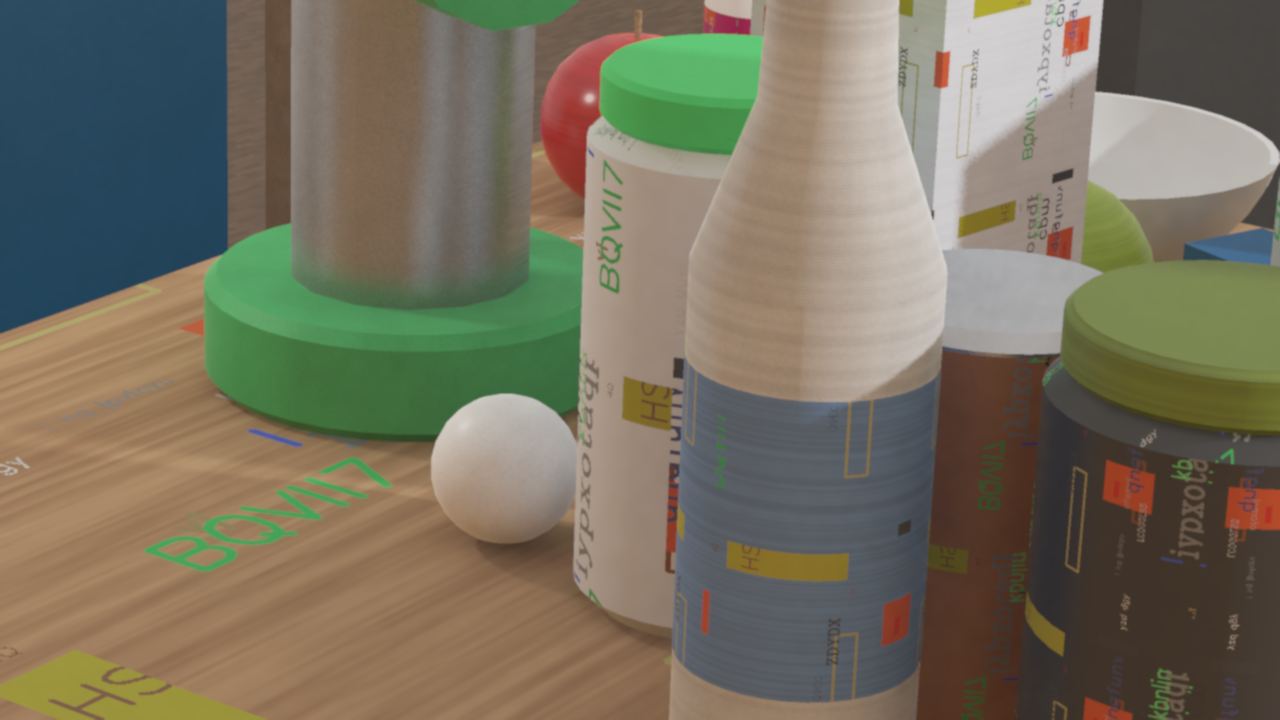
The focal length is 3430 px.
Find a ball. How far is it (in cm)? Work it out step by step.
Location: (505, 468)
Endpoints: (504, 394), (504, 543)
Size in the image = 543 - 394 = 149 px
Physical size: about 4.2 cm
Distance from the camera = focal length * physical size / size in the image = 3430 * 4.2 / 149 = 96.7 cm
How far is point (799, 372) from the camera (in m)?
0.773
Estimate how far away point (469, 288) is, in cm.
107.1
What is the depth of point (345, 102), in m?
1.050
